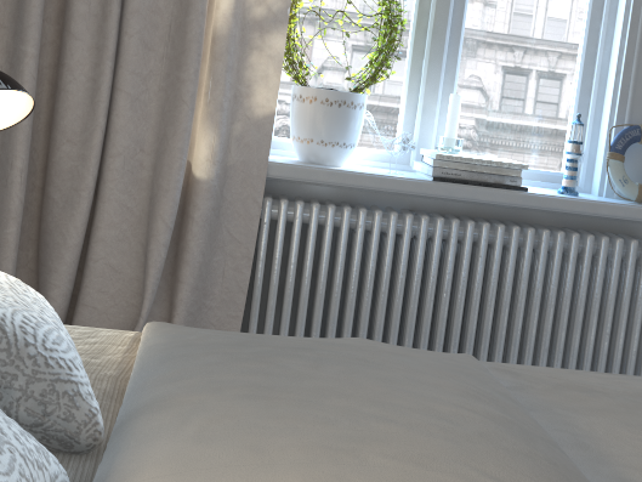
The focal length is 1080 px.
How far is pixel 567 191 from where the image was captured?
3.01 m

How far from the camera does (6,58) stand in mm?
2709

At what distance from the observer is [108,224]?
2.76 m

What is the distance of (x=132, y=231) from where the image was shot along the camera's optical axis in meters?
2.79

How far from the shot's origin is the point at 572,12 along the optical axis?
316 cm

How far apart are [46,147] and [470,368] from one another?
5.20 feet

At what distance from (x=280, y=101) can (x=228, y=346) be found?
1.74 metres

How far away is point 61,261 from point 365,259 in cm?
83

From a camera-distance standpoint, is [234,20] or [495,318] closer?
[234,20]

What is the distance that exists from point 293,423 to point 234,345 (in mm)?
410

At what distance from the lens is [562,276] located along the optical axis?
120 inches

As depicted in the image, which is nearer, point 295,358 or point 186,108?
point 295,358

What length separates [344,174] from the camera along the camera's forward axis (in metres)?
2.88

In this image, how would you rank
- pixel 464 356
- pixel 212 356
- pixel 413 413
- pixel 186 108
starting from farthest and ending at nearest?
1. pixel 186 108
2. pixel 464 356
3. pixel 212 356
4. pixel 413 413

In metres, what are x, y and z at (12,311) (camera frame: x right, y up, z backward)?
(-0.34, -0.08, -1.23)

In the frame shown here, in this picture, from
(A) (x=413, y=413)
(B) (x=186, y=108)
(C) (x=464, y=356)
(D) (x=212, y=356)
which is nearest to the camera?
(A) (x=413, y=413)

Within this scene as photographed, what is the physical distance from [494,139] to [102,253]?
3.96ft

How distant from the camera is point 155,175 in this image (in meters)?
2.76

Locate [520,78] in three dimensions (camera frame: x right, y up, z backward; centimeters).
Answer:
(60, 49, -318)

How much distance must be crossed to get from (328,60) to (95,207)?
32.6 inches

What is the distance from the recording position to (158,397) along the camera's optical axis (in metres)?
1.25

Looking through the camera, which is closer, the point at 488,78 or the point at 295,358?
the point at 295,358

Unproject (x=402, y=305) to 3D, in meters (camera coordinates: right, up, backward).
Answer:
(0.24, -0.19, -3.14)
